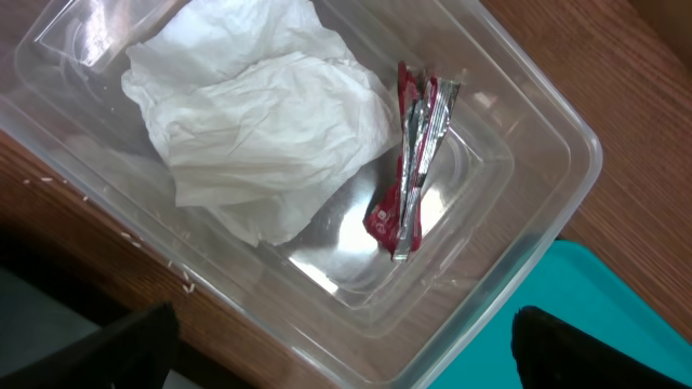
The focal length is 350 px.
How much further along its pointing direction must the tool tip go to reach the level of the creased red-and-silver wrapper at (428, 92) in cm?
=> 12.8 centimetres
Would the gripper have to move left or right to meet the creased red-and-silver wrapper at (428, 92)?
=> right
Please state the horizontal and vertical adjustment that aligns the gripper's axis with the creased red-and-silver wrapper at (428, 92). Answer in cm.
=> right 4.5 centimetres; up 3.8 centimetres
